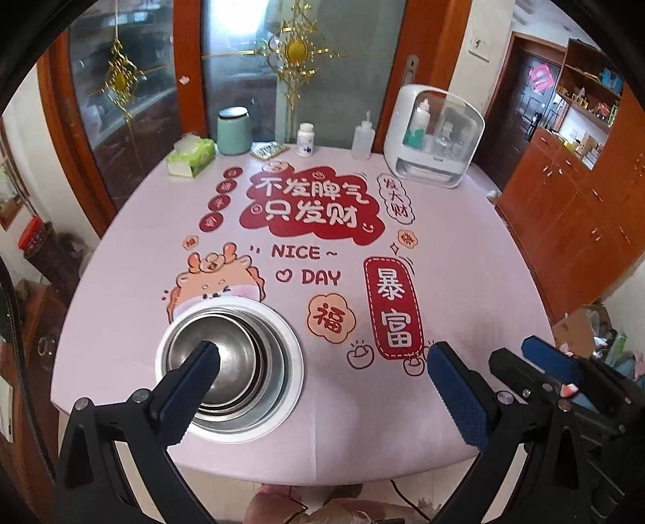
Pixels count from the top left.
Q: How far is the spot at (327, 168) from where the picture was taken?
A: 67.0 centimetres
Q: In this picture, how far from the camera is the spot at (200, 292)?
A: 39.7 centimetres
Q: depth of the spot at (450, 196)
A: 67.8 centimetres
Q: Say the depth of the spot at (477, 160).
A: 271.7 centimetres
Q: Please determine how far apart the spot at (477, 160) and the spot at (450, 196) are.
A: 303.3 centimetres
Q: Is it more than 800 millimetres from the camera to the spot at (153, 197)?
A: nope
